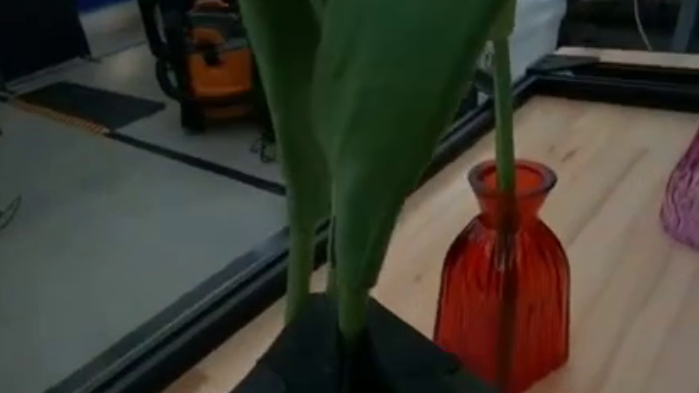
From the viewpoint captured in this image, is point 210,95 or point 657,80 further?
point 210,95

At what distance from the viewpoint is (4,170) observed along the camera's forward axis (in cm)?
271.6

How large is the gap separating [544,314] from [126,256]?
1901 mm

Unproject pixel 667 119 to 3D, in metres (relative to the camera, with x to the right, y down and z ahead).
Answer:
(0.296, -0.071, 0.543)

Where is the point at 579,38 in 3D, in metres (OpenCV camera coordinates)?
(1.159, -0.799, 2.937)

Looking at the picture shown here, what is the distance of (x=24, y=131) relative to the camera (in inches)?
125.96

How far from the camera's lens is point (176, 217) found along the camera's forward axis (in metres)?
2.139

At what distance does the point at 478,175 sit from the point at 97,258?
1.958 m

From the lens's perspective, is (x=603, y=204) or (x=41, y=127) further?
(x=41, y=127)

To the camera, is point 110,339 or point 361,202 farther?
point 110,339

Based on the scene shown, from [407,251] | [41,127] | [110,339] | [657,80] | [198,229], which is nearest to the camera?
[407,251]

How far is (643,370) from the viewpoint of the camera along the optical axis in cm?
28.7

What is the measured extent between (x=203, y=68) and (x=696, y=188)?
8.700ft

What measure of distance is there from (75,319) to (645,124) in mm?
1649

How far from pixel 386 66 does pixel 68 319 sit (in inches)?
72.83

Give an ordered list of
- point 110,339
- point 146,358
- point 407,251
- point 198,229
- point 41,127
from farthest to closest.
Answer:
point 41,127
point 198,229
point 110,339
point 407,251
point 146,358

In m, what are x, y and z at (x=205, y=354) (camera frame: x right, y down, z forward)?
(-0.087, 0.095, 0.318)

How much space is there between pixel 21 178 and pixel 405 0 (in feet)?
9.950

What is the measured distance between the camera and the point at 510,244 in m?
0.253

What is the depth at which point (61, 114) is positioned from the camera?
11.187 ft

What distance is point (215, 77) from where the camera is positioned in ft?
8.990

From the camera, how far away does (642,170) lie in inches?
18.26

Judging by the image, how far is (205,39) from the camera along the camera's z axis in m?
2.754
